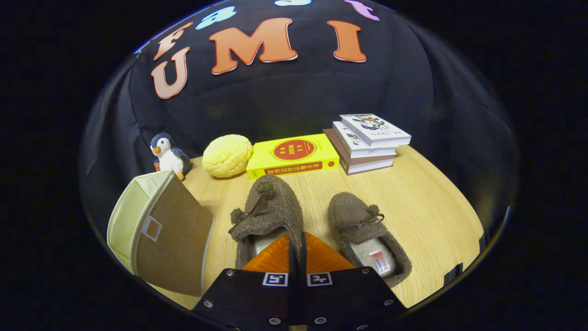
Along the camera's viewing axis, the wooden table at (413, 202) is 270 mm out.
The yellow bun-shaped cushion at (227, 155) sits 371 mm from the camera.
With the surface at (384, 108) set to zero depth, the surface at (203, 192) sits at -225 mm.
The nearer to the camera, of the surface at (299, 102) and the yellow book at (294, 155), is the yellow book at (294, 155).
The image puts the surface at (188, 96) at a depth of 478 mm.
